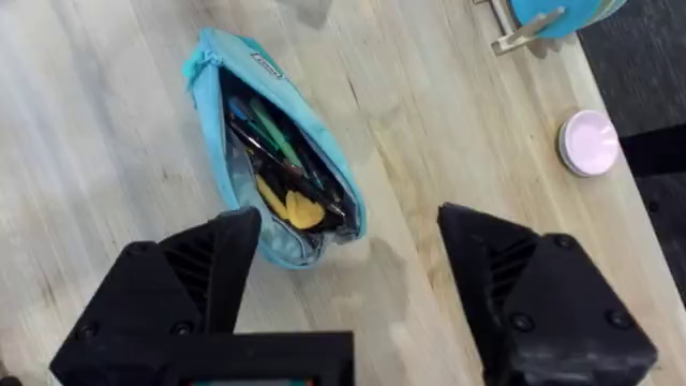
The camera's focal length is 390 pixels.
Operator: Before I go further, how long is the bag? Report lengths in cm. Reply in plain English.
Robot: My estimate is 21.9 centimetres.
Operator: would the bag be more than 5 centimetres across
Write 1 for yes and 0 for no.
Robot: 1
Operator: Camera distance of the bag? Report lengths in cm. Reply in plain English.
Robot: The depth is 31.2 centimetres.
